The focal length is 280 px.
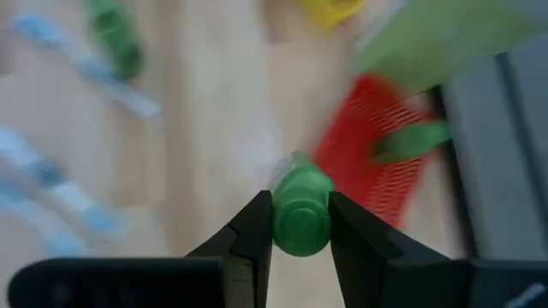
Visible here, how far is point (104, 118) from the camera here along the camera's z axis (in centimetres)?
28.9

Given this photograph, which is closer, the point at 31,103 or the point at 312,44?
the point at 31,103

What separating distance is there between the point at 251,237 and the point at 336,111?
0.31 metres

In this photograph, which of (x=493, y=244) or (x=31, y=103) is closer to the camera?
(x=31, y=103)

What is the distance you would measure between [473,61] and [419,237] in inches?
8.43

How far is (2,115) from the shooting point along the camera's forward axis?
268 millimetres

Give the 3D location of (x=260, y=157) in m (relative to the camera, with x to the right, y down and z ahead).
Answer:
(-0.016, 0.003, 0.320)

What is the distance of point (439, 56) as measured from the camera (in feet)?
0.84

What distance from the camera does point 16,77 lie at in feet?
0.91

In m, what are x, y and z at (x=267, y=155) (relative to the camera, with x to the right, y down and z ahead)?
(-0.008, 0.000, 0.323)

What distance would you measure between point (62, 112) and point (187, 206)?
6.24 inches

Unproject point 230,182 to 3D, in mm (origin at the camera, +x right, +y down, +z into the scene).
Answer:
(-48, 30, 307)

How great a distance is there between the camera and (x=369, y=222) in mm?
76

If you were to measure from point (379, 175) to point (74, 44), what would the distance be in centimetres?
37.5

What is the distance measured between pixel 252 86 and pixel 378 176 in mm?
189

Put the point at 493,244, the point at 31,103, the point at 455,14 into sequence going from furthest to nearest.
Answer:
the point at 493,244 > the point at 31,103 > the point at 455,14

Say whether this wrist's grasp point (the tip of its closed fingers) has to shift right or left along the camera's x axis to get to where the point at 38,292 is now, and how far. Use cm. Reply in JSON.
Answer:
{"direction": "left", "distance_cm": 4.0}

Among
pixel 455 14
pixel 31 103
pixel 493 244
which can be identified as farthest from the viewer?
pixel 493 244

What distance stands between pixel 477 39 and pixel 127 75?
1.090 ft

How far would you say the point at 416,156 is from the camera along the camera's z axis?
0.28 m

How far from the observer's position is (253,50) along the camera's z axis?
0.34 meters

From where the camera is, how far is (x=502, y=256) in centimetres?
39.2

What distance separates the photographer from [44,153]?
271 millimetres

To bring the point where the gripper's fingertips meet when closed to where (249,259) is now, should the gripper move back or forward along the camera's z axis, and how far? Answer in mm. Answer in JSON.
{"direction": "back", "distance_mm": 51}

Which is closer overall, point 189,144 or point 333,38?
point 189,144

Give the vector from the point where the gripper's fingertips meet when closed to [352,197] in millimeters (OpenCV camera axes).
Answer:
(83, 32, 224)

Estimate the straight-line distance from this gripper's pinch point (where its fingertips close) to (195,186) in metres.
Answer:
0.21
